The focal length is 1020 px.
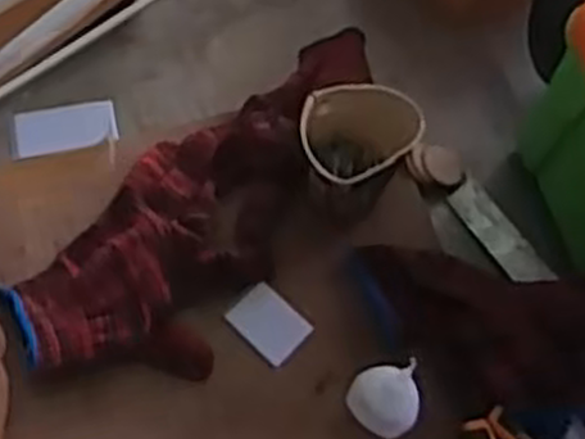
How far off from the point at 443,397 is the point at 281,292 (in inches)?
5.12

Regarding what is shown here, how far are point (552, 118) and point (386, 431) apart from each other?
246 mm

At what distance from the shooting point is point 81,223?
719 mm

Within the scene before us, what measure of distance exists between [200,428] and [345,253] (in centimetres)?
15.9

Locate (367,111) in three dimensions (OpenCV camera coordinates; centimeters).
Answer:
(4.9, -7.3, 68.6)

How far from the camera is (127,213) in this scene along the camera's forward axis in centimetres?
71.6

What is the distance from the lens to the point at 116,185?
28.71 inches

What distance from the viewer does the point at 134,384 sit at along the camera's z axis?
691 mm

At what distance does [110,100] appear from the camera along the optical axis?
78.1cm

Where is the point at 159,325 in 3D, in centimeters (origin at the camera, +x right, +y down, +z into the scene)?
(-9.2, 7.2, 70.2)

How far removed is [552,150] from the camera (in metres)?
0.736

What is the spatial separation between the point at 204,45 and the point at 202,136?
106 millimetres

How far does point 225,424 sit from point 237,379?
0.102 ft

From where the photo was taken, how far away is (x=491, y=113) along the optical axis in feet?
2.894

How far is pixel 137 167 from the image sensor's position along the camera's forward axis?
2.407ft

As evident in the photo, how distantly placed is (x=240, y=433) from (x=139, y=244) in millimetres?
144

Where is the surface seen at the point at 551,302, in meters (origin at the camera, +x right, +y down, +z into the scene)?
(0.169, 0.053, 0.699)

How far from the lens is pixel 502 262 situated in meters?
0.766
